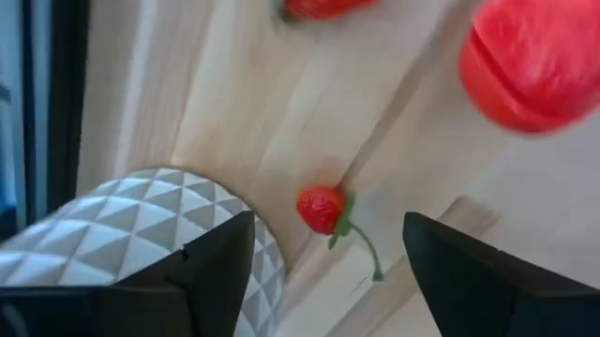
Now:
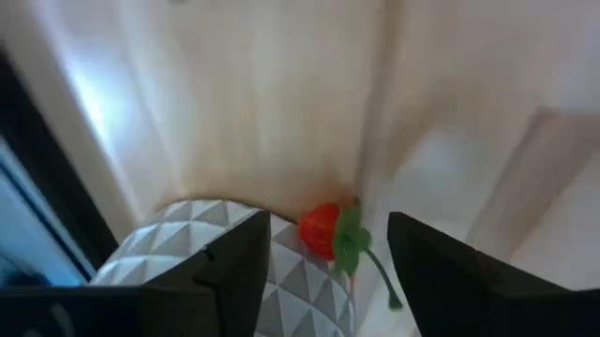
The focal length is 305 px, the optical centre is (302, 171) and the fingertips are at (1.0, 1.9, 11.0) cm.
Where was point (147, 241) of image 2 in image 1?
[138, 190]
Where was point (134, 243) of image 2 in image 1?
[123, 188]
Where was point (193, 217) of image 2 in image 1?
[185, 185]
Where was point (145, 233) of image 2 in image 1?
[135, 183]
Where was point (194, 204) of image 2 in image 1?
[186, 175]
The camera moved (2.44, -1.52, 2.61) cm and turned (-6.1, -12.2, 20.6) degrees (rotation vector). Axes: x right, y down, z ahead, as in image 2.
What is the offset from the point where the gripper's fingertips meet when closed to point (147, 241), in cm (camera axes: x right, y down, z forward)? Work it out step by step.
Same point in image 1: (138, 190)
Lens distortion: small
With the camera's turn undone = (138, 190) rotated by (6.1, 12.2, -20.6) degrees = (224, 198)
Disparity in x = 224 - 147 = 77 px
Pixels from centre = 224 - 302 = -78 px
Depth = (focal length * move right - pixels from centre * move ahead) / disparity = (305 * 2.44 - (-78) * 2.61) / 77 = (744.2 - (-203.58)) / 77 = 947.78 / 77 = 12.3 cm
Right of the camera = (x - centre x) * depth / focal length = (147 - 302) * 12.3 / 305 = -6.3 cm
Down from the camera = (y - centre y) * depth / focal length = (241 - 171) * 12.3 / 305 = 2.8 cm
From the fingertips = (right, down, depth) - fingertips = (-6.3, 2.8, 12.3) - (1.0, 1.9, 11.0) = (-7.3, 0.9, 1.3) cm
Between the fingers? no
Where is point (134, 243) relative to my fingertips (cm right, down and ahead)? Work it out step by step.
Same point in image 1: (123, 188)
Lens distortion: small
With the camera's turn undone = (123, 188) rotated by (6.1, 12.2, -20.6) degrees = (211, 201)
Disparity in x = 211 - 134 = 77 px
Pixels from centre = 211 - 302 = -91 px
Depth = (focal length * move right - pixels from centre * move ahead) / disparity = (305 * 2.44 - (-91) * 2.61) / 77 = (744.2 - (-237.51)) / 77 = 981.71 / 77 = 12.7 cm
Right of the camera = (x - centre x) * depth / focal length = (134 - 302) * 12.7 / 305 = -7.0 cm
Down from the camera = (y - centre y) * depth / focal length = (243 - 171) * 12.7 / 305 = 3.0 cm
From the fingertips = (right, down, depth) - fingertips = (-7.0, 3.0, 12.7) - (1.0, 1.9, 11.0) = (-8.0, 1.1, 1.7) cm
Between the fingers? no
